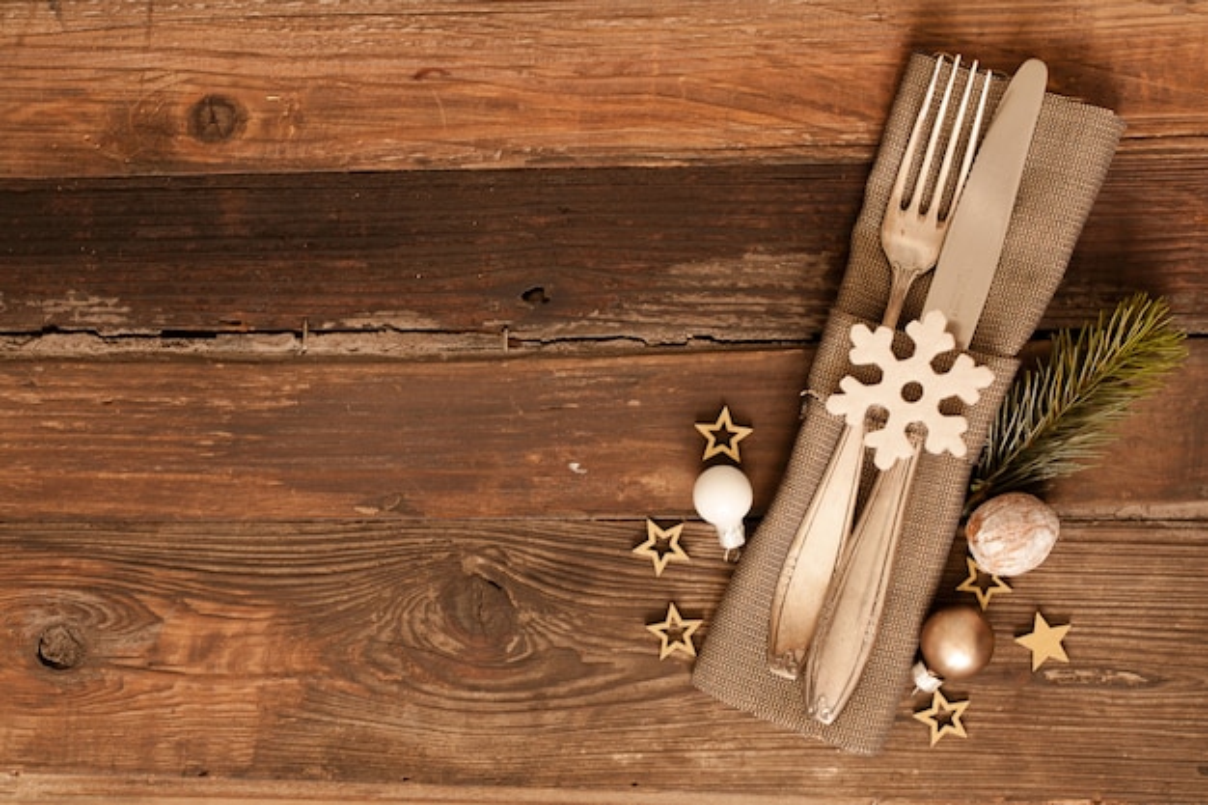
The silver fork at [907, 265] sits 22.2 in from the camera.
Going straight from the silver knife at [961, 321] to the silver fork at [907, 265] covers 1.0 in.
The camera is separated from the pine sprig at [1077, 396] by 21.8 in.
